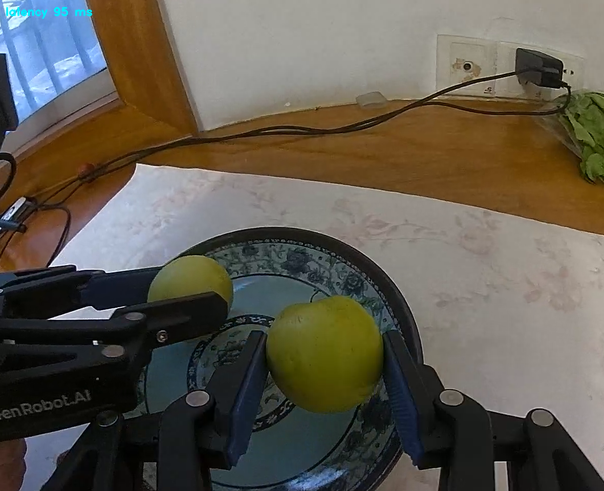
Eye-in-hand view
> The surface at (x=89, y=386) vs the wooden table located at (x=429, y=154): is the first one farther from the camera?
No
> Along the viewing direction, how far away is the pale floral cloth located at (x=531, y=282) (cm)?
That's 15.9cm.
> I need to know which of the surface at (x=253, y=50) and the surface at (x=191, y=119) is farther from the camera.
The more distant is the surface at (x=191, y=119).
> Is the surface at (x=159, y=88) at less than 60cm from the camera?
Yes
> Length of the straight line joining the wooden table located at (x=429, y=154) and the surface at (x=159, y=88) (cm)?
34.0cm or so.
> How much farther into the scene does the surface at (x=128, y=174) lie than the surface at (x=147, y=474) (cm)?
Just about 25.9cm.
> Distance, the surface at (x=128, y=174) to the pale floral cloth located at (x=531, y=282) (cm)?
Around 44.9cm.
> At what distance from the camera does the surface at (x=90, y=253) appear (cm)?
It's roughly 26.0cm from the lens.
